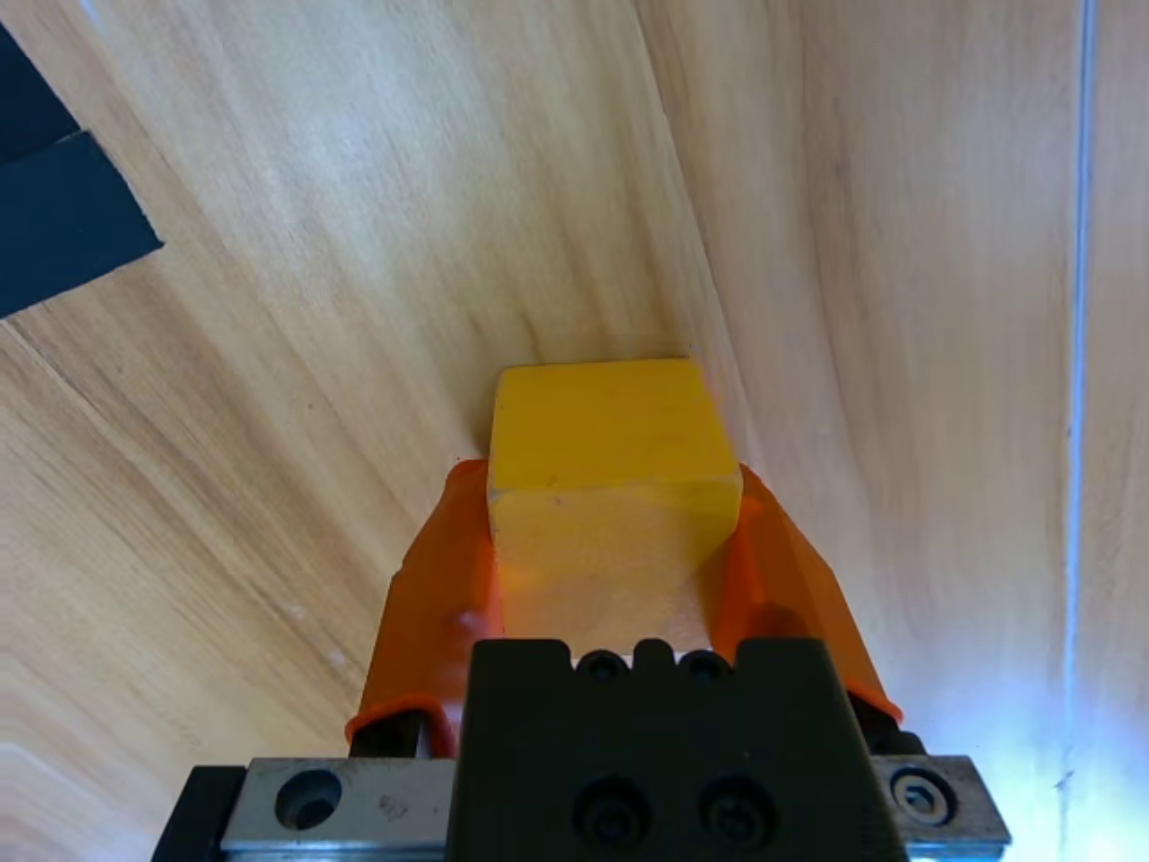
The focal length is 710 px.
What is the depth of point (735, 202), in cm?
12.2
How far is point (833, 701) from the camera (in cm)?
7.5
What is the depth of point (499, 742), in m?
0.070
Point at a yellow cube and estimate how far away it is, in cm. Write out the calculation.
Position in the image: (616, 476)
Edge pixels: (491, 514), (738, 501)
Apparent size = sqrt((738 - 491)**2 + (514 - 501)**2) = 247 px
Real size ~ 4.0 cm
Distance = focal length * real size / apparent size = 710 * 4.0 / 247 = 11.5 cm
